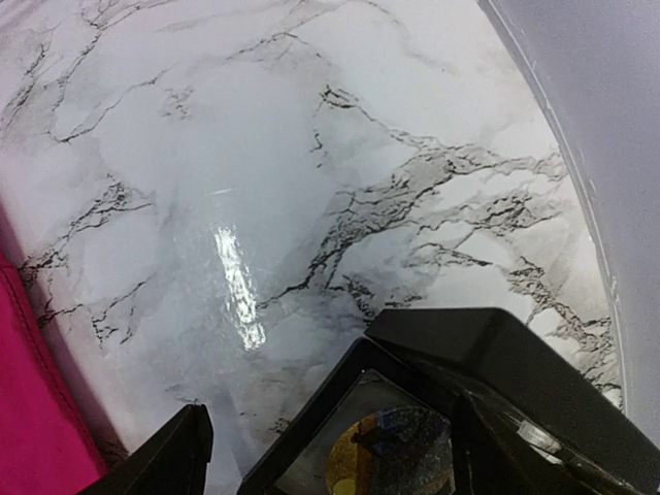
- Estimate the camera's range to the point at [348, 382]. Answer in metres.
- Approx. 0.098 m.
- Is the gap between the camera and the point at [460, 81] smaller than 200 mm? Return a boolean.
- True
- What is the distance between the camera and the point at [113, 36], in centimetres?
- Approx. 12.5 cm.
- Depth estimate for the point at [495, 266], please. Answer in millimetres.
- Approx. 121 mm.
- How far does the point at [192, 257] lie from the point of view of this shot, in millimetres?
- Approx. 114 mm.
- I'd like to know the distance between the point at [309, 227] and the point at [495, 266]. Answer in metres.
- Approx. 0.070 m.
